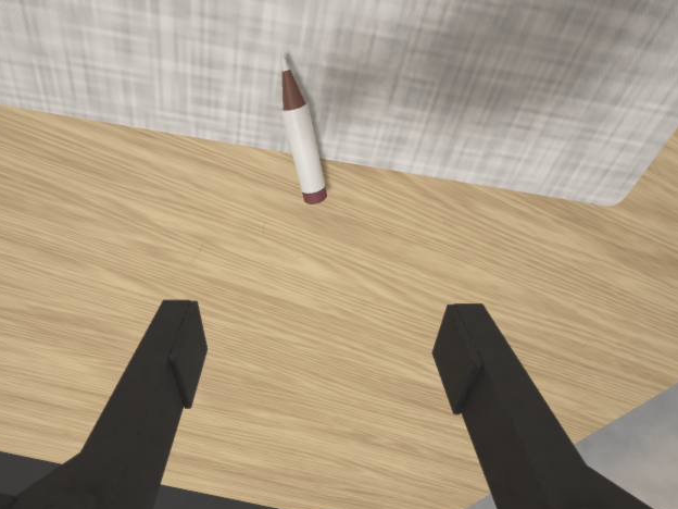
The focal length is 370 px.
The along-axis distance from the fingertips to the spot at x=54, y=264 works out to 16.8 cm.
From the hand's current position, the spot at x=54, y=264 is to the left.
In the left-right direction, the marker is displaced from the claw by 0.7 cm left.
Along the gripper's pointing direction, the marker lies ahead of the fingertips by 15.2 cm.
